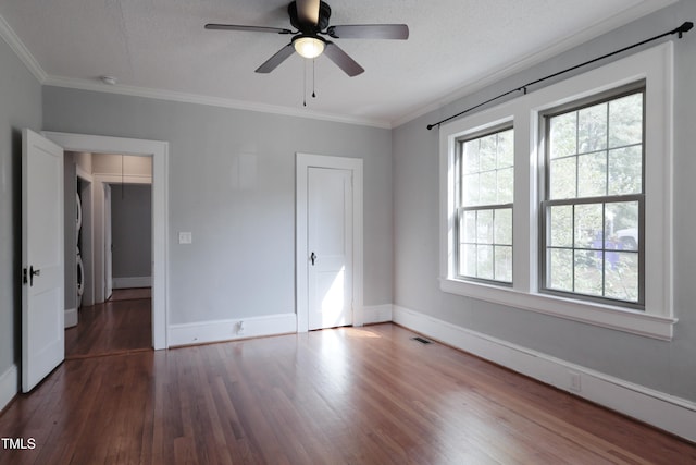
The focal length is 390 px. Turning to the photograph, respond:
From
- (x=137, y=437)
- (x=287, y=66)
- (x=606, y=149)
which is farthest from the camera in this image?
(x=287, y=66)

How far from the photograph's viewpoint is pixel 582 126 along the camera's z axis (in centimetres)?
300

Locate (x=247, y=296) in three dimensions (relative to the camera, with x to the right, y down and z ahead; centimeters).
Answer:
(-118, 75, 451)

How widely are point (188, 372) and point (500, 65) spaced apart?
3.92 m

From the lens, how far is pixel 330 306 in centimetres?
498

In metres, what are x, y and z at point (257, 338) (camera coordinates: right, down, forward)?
(-1.06, 1.23, 4.52)

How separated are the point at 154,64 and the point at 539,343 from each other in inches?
162

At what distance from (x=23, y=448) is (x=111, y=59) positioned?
2942mm

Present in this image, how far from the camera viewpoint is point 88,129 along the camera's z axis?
3.85 m

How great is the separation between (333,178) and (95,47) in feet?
9.04

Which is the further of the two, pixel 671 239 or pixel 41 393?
pixel 41 393

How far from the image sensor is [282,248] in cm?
469

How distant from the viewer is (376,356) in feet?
12.8

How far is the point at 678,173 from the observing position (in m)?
2.37

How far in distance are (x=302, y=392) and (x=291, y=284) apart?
1.84 meters

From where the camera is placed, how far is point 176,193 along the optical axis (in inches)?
165

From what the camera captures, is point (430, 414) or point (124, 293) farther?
point (124, 293)

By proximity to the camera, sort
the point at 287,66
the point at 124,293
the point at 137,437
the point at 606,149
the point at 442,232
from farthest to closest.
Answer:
the point at 124,293 > the point at 442,232 > the point at 287,66 > the point at 606,149 > the point at 137,437

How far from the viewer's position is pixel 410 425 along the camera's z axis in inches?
99.3

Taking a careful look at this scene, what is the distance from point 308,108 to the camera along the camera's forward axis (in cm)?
468

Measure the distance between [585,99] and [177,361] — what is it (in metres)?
4.23

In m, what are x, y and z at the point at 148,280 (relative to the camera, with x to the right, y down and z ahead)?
(-4.44, 1.06, 8.59)

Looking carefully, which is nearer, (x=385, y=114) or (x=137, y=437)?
(x=137, y=437)
